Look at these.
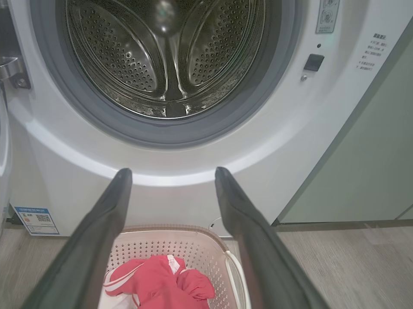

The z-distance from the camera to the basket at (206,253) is 46.2 centimetres.
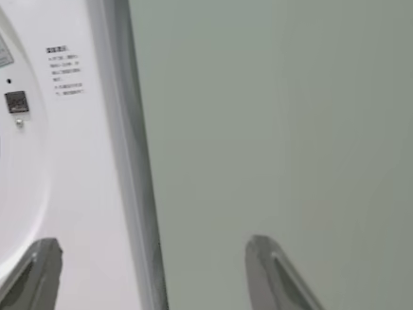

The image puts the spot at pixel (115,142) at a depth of 49.6 centimetres.
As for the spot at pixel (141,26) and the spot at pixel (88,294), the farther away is the spot at pixel (88,294).
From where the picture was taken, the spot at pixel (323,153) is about 51.4 centimetres away.
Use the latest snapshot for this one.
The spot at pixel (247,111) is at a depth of 49.7 centimetres.
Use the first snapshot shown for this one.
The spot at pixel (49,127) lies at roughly 31.4 centimetres from the camera.
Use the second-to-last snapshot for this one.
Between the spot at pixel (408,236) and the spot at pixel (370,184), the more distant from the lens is the spot at pixel (408,236).
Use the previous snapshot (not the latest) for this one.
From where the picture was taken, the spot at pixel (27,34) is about 23.3 centimetres away.
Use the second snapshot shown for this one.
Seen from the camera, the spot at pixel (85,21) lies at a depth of 45.1 centimetres.
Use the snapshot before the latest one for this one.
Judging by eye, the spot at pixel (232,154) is 41.2 centimetres from the camera.
